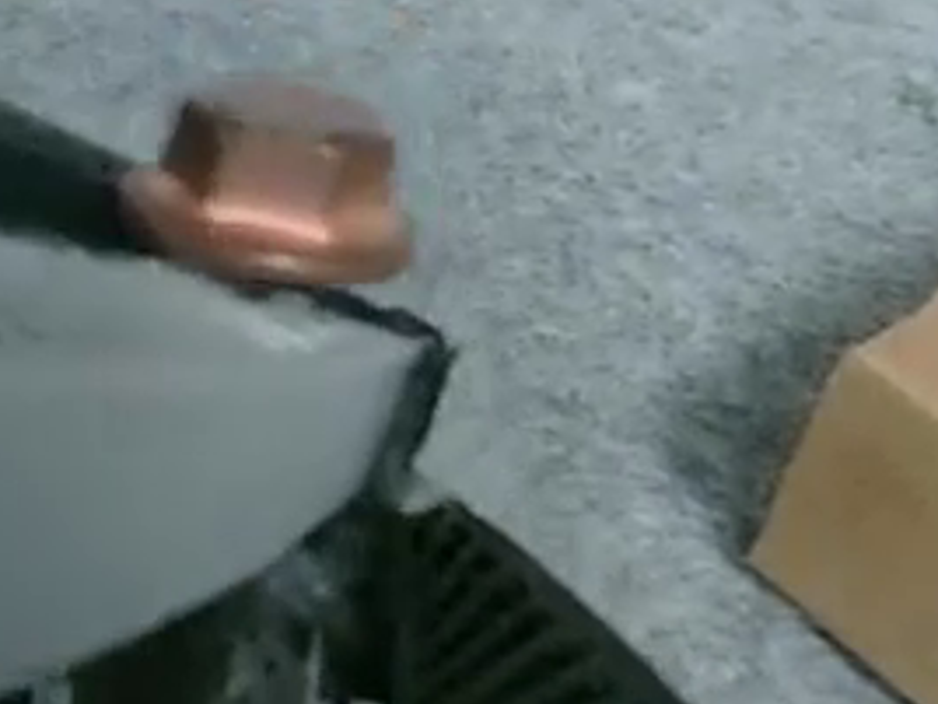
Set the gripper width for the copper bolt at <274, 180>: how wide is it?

0.020 m

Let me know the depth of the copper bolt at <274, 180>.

0.114 m

